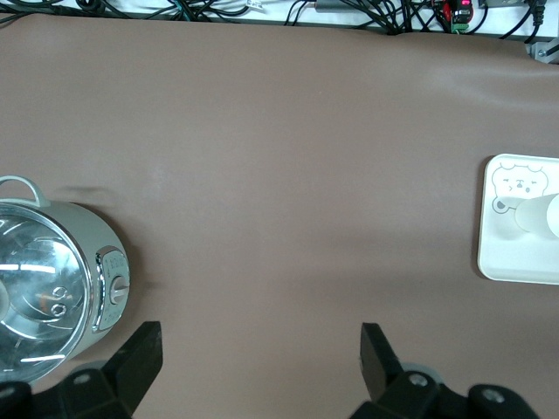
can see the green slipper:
NO
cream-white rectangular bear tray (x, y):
<507, 253>
